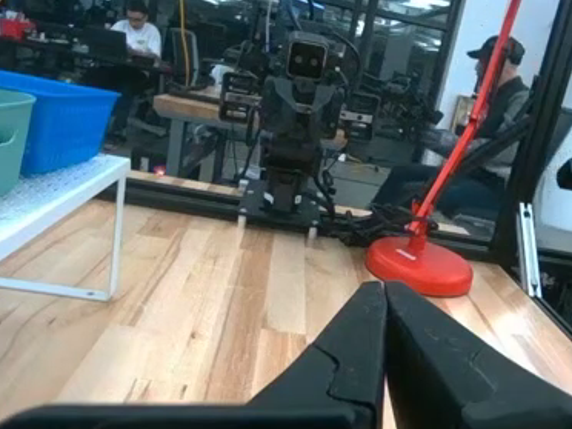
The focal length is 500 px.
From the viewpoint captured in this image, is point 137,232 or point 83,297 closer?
point 83,297

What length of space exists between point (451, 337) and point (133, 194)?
2.443 feet

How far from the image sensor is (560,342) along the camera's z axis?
554 mm

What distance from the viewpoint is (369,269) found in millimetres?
670

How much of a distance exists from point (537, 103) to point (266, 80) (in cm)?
43.6

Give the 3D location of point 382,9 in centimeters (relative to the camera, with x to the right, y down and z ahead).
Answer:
(77.8, -164.6, 393.3)

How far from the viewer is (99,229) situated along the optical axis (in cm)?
65.6

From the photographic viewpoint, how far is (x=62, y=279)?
0.52m

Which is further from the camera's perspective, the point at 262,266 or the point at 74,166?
the point at 262,266

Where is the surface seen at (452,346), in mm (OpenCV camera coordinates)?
(25, 20, 71)

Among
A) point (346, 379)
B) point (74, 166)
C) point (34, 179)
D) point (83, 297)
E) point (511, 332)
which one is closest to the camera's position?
point (346, 379)

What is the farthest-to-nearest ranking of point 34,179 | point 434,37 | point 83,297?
1. point 434,37
2. point 83,297
3. point 34,179

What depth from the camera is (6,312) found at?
451 mm

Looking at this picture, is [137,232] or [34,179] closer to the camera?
[34,179]

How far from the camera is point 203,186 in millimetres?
890

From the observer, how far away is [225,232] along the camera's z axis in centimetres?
71.6

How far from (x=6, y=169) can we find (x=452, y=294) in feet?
1.68

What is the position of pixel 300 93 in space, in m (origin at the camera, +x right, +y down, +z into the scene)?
(0.018, -0.141, 0.580)

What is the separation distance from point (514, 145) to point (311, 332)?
48.3 cm

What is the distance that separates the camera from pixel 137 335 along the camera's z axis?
44.6 cm

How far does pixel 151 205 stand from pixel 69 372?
413 millimetres

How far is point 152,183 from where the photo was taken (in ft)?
2.75

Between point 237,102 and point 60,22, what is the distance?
4.30 meters
